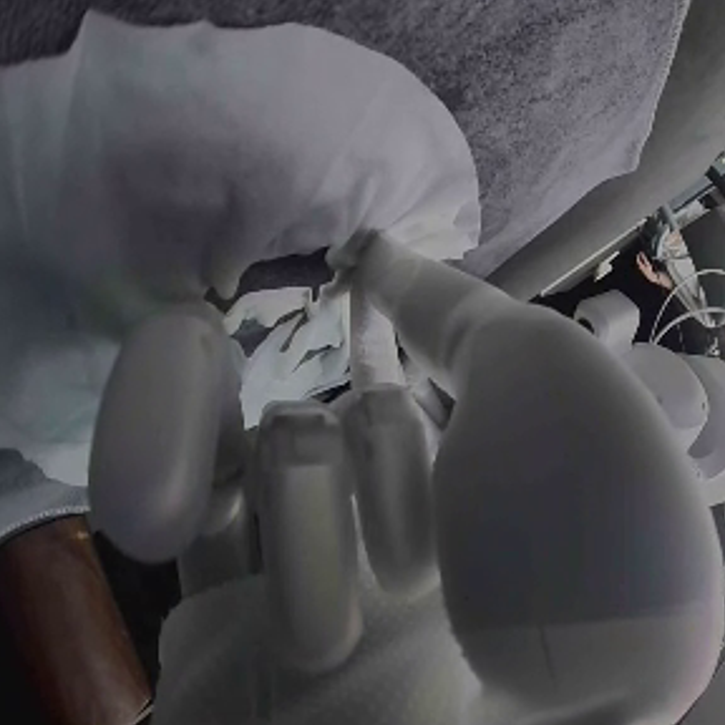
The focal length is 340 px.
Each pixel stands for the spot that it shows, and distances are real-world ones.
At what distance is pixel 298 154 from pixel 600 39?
0.290 feet

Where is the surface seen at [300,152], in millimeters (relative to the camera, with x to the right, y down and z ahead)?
(-15, -36, 69)

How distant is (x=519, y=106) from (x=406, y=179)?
40 mm

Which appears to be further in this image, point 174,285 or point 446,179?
point 446,179

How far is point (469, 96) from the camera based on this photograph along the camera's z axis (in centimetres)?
7.5

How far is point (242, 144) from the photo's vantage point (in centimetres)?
6.0

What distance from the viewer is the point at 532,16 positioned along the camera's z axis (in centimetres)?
5.5

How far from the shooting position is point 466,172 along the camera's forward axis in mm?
105

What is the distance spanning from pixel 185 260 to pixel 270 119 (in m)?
0.036

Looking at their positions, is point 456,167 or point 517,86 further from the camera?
point 456,167

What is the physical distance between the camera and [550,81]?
3.04 inches

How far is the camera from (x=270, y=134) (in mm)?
62

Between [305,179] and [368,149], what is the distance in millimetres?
17

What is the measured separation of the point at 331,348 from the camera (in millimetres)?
207

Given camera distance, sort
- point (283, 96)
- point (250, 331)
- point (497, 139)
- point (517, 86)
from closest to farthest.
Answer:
1. point (283, 96)
2. point (517, 86)
3. point (497, 139)
4. point (250, 331)

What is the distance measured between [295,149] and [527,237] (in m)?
0.192

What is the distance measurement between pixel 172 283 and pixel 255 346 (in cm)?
6.2

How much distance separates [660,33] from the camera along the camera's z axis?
0.199 feet

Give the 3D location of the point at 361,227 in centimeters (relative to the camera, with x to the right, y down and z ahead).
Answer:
(-0.1, -3.5, 10.8)

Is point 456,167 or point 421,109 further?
point 456,167

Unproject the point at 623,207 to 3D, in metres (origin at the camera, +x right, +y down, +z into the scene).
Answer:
(0.265, -0.135, 0.268)

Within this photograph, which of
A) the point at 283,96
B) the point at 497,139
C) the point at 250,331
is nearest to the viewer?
the point at 283,96

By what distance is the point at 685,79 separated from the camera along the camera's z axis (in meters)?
0.091
